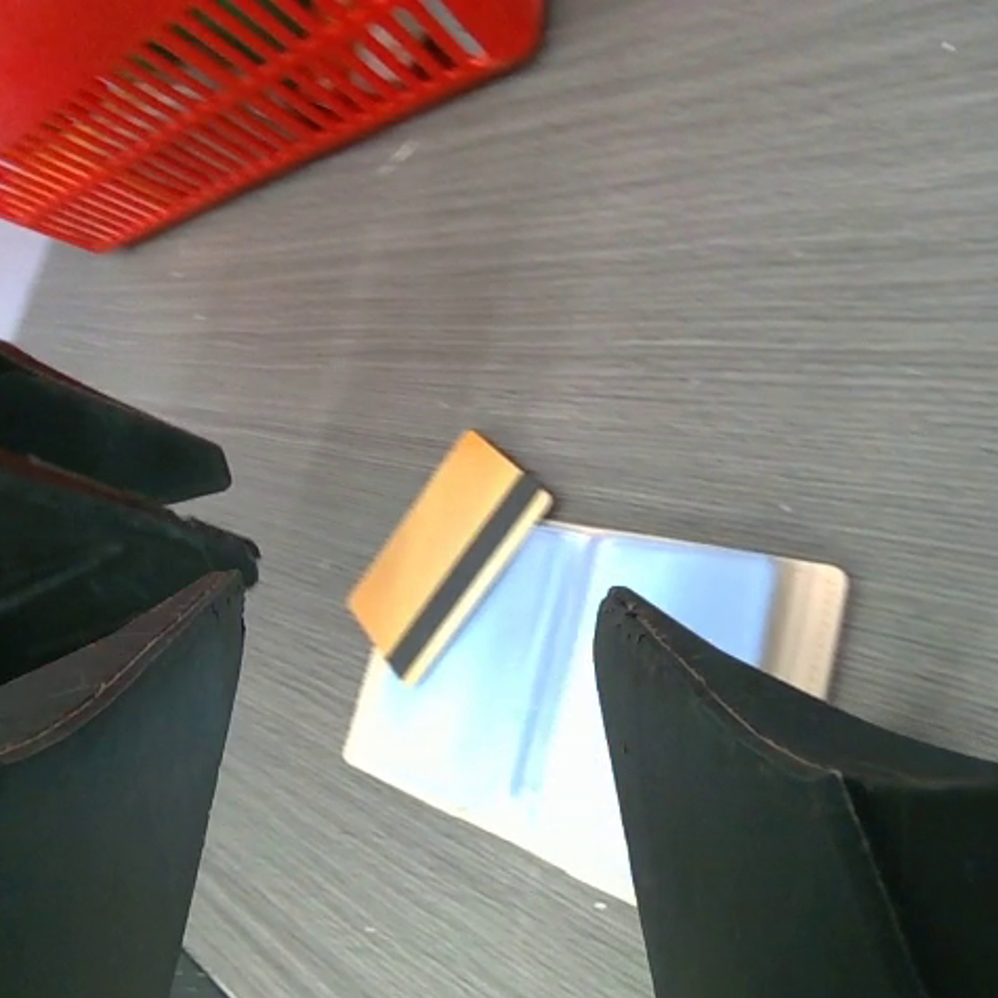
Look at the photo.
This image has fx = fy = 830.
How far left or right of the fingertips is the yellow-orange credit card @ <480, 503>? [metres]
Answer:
Right 0.020 m
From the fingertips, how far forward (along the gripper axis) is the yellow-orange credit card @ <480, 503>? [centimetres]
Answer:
11.0 cm
